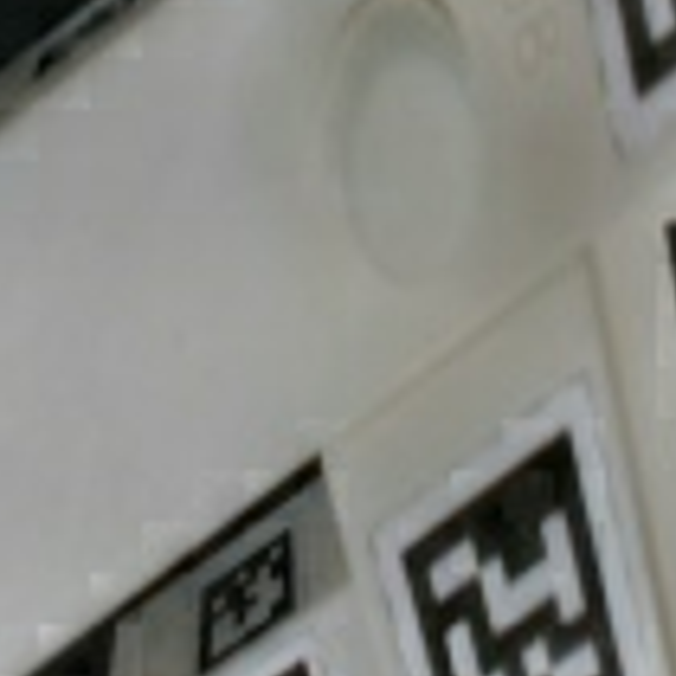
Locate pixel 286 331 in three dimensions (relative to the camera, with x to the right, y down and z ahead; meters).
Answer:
(-0.005, 0.000, 0.104)

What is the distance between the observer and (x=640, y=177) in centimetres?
10.4

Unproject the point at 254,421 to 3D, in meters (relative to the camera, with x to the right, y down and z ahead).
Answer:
(-0.009, 0.005, 0.106)

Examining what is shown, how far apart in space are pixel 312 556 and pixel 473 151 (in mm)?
114

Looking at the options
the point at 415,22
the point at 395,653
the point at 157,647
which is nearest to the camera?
the point at 415,22

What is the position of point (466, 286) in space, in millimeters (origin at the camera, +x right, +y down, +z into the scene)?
(13, -3, 105)

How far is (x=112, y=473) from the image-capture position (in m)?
0.106

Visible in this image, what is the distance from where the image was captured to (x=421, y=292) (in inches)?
4.11

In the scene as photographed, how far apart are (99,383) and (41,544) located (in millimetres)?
12

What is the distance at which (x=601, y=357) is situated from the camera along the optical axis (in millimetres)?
109

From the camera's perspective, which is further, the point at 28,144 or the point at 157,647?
the point at 157,647

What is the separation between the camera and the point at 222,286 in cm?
10.3

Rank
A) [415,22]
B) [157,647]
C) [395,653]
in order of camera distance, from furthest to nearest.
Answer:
[157,647] > [395,653] > [415,22]

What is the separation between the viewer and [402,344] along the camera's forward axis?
0.105 m

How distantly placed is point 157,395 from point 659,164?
5.3cm

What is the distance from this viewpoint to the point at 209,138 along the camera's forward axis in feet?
0.330

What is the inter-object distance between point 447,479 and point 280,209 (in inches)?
0.98

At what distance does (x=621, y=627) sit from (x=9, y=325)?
68 millimetres

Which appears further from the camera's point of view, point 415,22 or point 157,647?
point 157,647

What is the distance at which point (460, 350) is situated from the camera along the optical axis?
4.23 inches

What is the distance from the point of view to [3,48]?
19.8 cm

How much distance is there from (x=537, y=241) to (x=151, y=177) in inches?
1.54

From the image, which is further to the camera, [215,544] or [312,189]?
[215,544]
